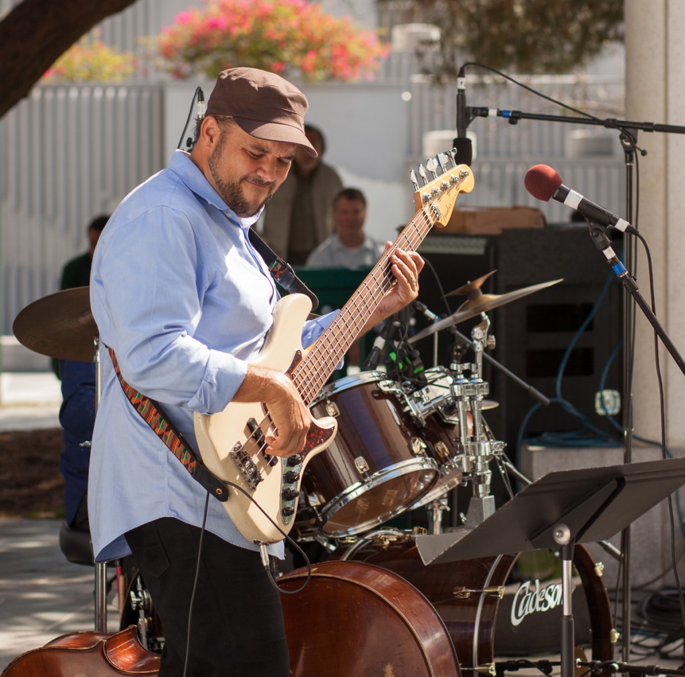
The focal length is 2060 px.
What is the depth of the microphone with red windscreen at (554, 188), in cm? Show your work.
Opposite edges: (536, 165), (635, 234)
True size ~ 34.6 cm
Apparent size = sqrt((635 - 536)**2 + (234 - 165)**2) = 121 px
Depth = focal length * true size / apparent size = 2060 * 34.6 / 121 = 589.1 cm
